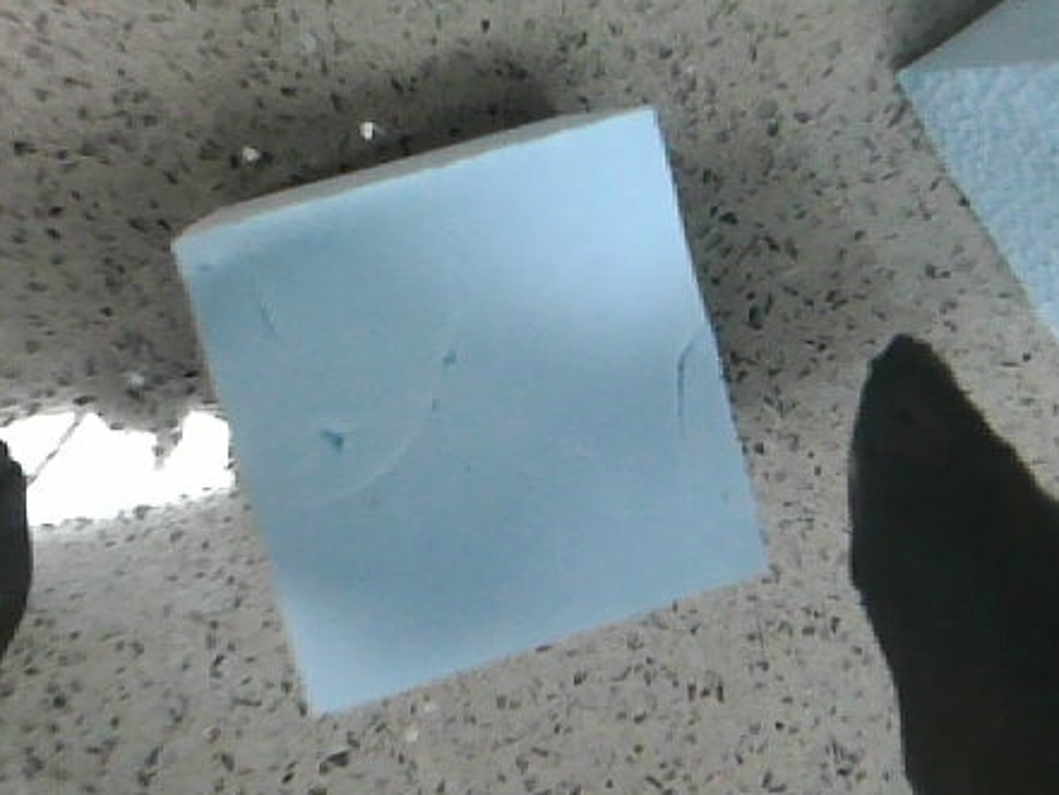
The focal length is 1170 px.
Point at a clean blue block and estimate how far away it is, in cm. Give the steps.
Position in the image: (462, 349)
Opposite edges: (241, 471), (711, 334)
Size in pixels = sqrt((711 - 241)^2 + (471 - 334)^2) = 490 px
Physical size ≈ 5.8 cm
Distance = focal length * physical size / size in pixels = 1170 * 5.8 / 490 = 13.8 cm
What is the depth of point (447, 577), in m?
0.139
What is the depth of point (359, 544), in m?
0.138
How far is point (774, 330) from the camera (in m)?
0.204
